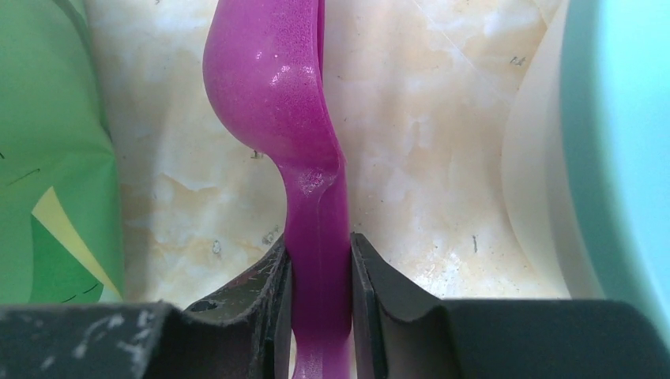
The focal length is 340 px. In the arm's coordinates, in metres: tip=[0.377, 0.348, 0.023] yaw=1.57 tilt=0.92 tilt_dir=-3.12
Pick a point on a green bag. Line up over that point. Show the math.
Green bag: at (62, 257)
Spot straight below the gripper: (326, 238)
Offset right in the image ~ -0.081 m
Offset up in the image ~ -0.003 m
Image right, in the arm's axes = (cos(yaw), sin(yaw)) = (cos(1.57), sin(1.57)) = (0.001, 1.000)
Image up, in the arm's axes = (-sin(yaw), cos(yaw)) = (-1.000, 0.001)
Move = offset right * image right + offset up * image up = -0.081 * (0.001, 1.000) + (-0.003) * (-1.000, 0.001) = (0.003, -0.081) m
Target = tip + move = (0.377, 0.348) + (0.003, -0.081) = (0.380, 0.267) m
Length of the move = sqrt(0.003**2 + (-0.081)**2) = 0.081 m
Lined up before moving (within 0.02 m)? 0.081 >= 0.02, so no
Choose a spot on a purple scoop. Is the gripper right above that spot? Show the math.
Purple scoop: at (264, 47)
Spot straight below the gripper: (326, 238)
Offset right in the image ~ -0.017 m
Offset up in the image ~ 0.062 m
Image right, in the arm's axes = (cos(yaw), sin(yaw)) = (cos(1.57), sin(1.57)) = (0.001, 1.000)
Image up, in the arm's axes = (-sin(yaw), cos(yaw)) = (-1.000, 0.001)
Move = offset right * image right + offset up * image up = -0.017 * (0.001, 1.000) + 0.062 * (-1.000, 0.001) = (-0.062, -0.017) m
Target = tip + move = (0.377, 0.348) + (-0.062, -0.017) = (0.315, 0.331) m
Length of the move = sqrt((-0.062)**2 + (-0.017)**2) = 0.064 m
Lined up (within 0.02 m)? 0.064 >= 0.02, so no
